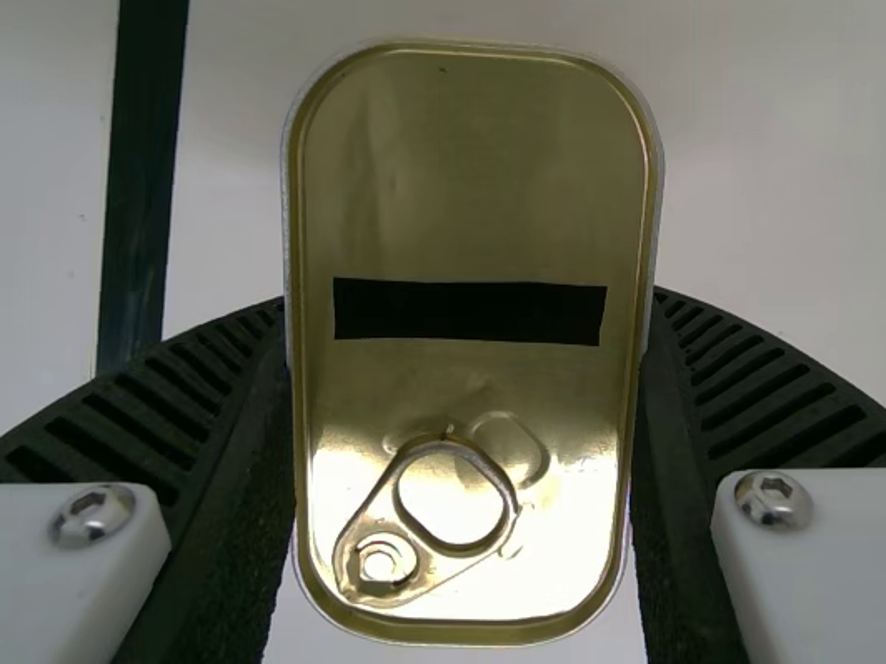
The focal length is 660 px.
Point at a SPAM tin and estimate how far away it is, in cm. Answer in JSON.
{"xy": [468, 198], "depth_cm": 9.5}
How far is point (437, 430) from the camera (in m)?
0.100
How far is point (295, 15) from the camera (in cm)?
18.5
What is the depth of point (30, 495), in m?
0.064
